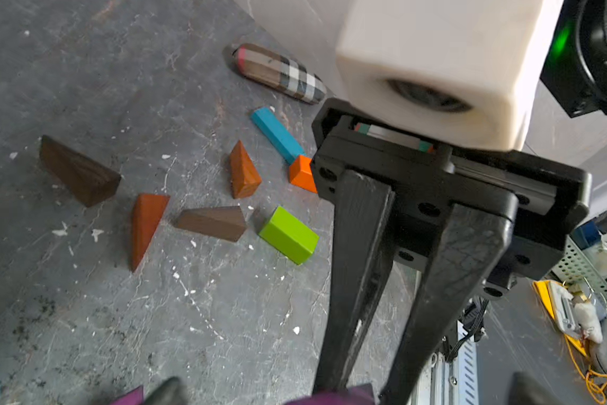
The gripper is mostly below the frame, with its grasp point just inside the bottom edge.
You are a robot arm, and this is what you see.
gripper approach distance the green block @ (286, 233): 27.5 centimetres.
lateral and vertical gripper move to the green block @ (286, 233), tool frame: Left by 6.7 centimetres and down by 12.2 centimetres.
